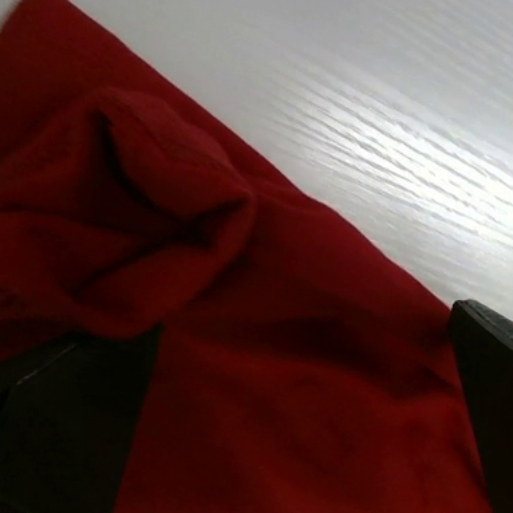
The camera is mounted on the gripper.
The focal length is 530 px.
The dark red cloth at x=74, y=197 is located 0.066 m from the end effector's fingertips.
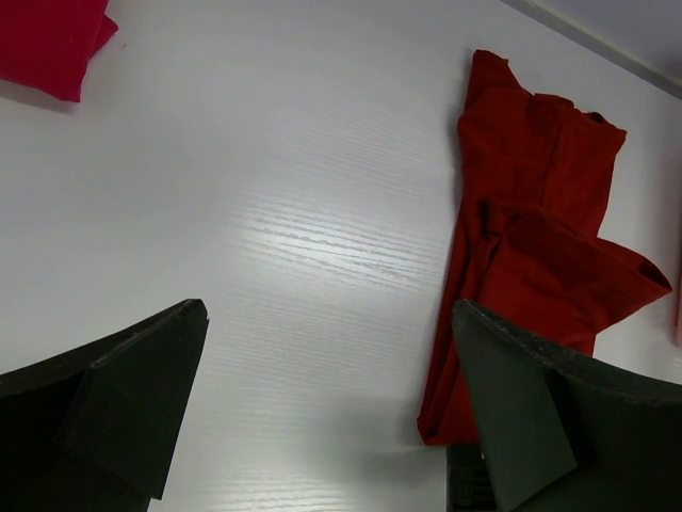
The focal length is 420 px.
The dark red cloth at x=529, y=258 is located 0.270 m from the end effector's fingertips.
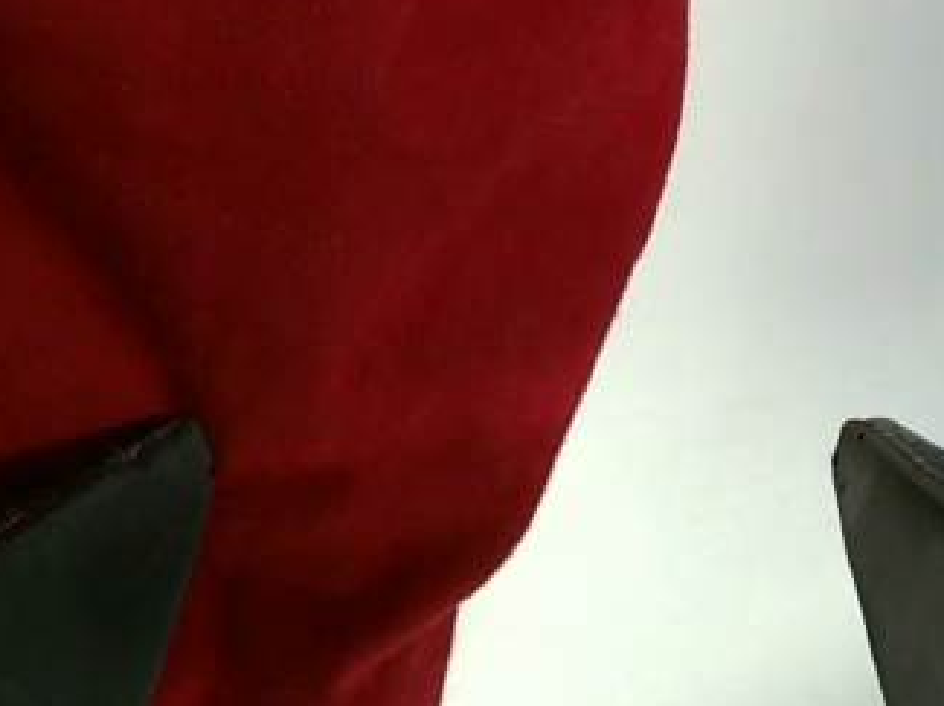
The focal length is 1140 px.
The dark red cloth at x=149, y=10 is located 0.068 m from the end effector's fingertips.
